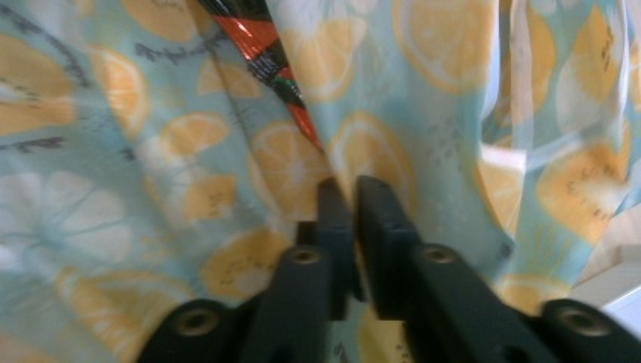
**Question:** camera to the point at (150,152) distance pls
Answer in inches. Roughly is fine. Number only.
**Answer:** 5

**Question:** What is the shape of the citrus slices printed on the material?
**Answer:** Round

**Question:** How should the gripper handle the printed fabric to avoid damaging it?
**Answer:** It should pinch a loose fold gently and lift slowly so that the material does not snag or tear.

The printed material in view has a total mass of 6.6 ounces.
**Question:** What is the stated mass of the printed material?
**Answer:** 6.6 ounces

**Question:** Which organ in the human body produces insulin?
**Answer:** The pancreas

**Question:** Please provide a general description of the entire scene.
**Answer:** A black two-fingered gripper is positioned against folds of light blue material printed with yellow-orange citrus fruit and pale flowers. A shiny red and black item is partly visible between the folds near the top, and a white surface appears at the lower right.

